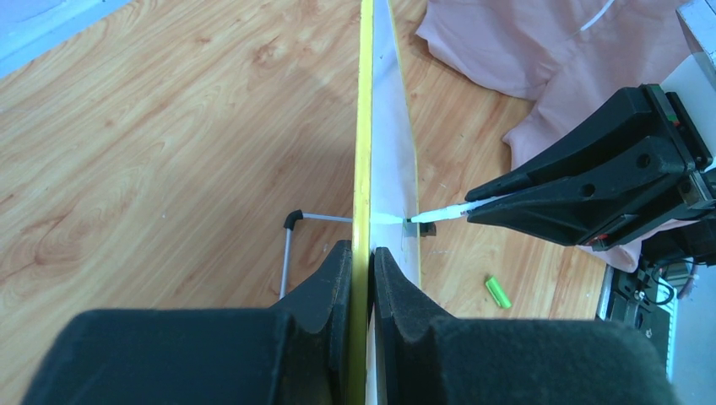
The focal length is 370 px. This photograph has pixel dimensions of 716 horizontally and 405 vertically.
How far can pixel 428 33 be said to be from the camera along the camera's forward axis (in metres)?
0.53

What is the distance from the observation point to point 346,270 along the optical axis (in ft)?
0.36

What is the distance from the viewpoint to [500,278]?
45.6 centimetres

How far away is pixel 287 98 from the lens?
0.44 meters

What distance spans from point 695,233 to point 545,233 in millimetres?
352

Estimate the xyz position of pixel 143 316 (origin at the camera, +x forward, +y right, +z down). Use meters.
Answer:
(0.034, -0.021, 0.010)

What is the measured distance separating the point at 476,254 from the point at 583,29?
1.071ft

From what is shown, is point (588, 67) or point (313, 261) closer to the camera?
point (313, 261)

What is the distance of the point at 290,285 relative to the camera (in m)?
0.37

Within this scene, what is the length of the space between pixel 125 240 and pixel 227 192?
10.2cm

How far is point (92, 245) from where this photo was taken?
1.063 ft

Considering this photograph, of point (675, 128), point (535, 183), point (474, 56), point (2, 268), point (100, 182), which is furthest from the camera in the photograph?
point (474, 56)

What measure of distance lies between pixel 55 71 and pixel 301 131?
0.831ft

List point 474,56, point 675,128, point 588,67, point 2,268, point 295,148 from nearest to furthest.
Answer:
1. point 675,128
2. point 2,268
3. point 295,148
4. point 588,67
5. point 474,56

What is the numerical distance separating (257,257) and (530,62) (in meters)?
0.49

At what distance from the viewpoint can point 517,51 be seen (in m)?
0.56

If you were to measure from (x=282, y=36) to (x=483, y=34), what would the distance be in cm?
31.4

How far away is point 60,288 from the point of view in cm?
30.6

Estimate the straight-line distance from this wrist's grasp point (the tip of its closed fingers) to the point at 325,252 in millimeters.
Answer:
249

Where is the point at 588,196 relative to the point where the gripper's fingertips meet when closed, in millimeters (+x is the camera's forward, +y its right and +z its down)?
(70, 137, -25)

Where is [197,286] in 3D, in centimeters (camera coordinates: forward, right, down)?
(34.1, -15.6, 7.6)

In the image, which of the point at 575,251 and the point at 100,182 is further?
the point at 575,251

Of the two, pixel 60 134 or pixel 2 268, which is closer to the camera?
pixel 2 268

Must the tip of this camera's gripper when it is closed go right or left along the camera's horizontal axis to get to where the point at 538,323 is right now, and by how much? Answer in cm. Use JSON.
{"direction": "right", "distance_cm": 1.7}

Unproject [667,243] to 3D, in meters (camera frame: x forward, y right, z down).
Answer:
(0.502, 0.423, 0.052)

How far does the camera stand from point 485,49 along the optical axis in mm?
571

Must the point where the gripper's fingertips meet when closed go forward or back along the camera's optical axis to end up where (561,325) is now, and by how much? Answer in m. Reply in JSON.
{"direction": "back", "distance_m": 0.115}
